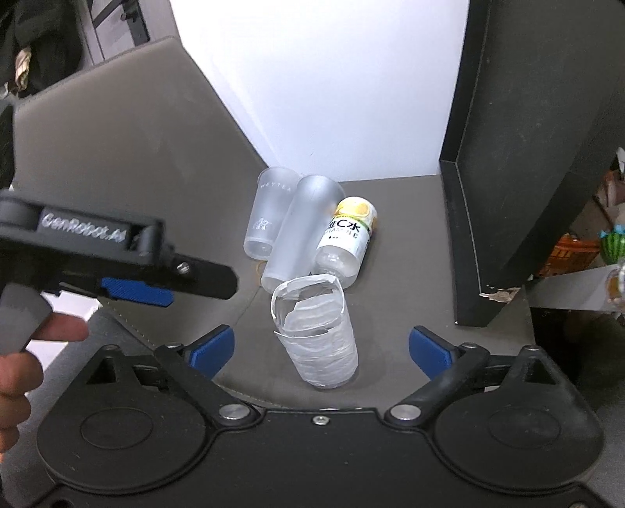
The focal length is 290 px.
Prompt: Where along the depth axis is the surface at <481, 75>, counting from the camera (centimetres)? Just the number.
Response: 28.5

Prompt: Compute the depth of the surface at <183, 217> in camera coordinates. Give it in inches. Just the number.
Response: 14.3

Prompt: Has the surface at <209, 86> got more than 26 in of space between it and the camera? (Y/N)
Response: N

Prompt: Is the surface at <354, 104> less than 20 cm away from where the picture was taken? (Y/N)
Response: N

